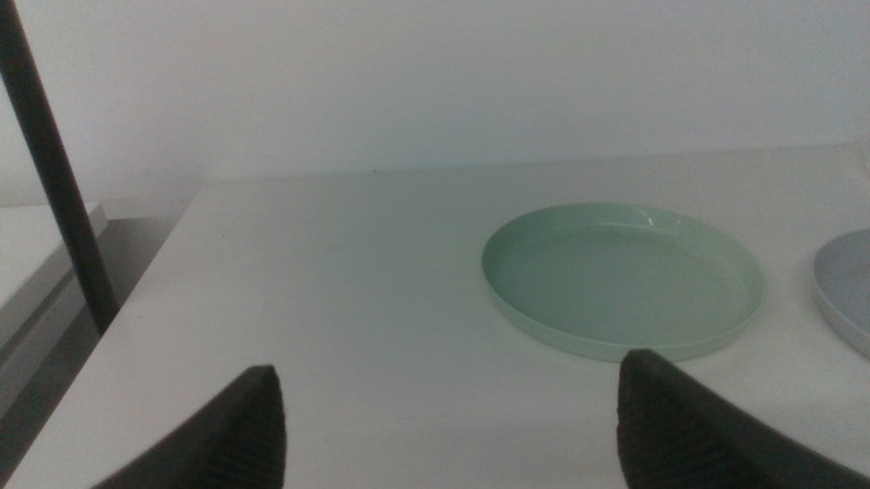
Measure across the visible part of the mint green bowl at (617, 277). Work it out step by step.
Actual size ≈ 17.9 cm
Edges: (488, 281), (763, 281)
Size in the image = 763 − 488 = 275 px
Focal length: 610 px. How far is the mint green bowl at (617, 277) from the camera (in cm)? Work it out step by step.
Distance from the camera = focal length × actual size / size in the image = 610 × 17.9 / 275 = 39.7 cm
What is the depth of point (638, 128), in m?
0.619
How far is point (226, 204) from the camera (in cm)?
58.7
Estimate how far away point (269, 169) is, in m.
0.627
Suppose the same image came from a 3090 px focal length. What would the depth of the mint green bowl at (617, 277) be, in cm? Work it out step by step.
Distance from the camera = focal length × actual size / size in the image = 3090 × 17.9 / 275 = 201.1 cm
